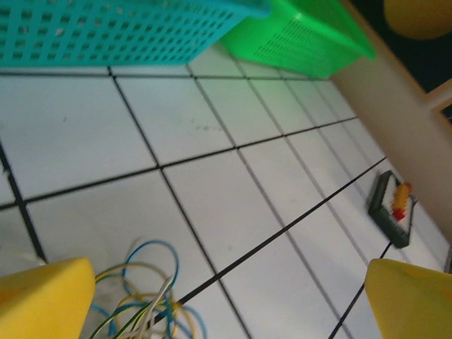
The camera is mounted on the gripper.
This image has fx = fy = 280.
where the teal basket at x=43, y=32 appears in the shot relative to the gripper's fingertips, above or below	above
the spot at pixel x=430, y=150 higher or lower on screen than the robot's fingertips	higher
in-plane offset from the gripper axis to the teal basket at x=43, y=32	12 centimeters to the left, 7 centimeters up
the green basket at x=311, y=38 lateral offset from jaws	11 centimeters to the right
